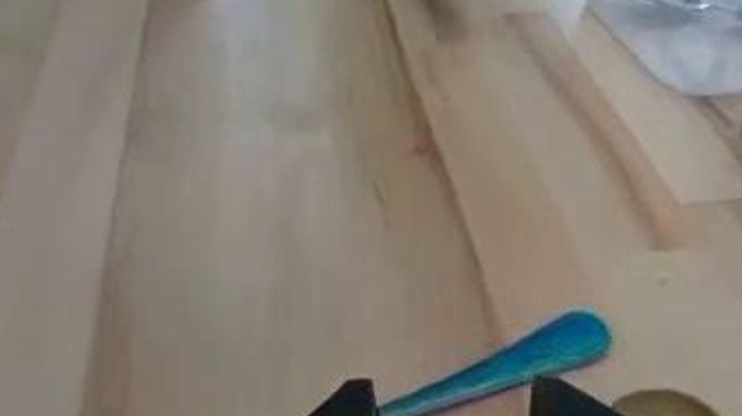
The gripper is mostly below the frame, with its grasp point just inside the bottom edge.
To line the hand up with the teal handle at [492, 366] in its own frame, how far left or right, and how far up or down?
right 20 millimetres, then down 54 millimetres

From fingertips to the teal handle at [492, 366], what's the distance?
approximately 129 millimetres

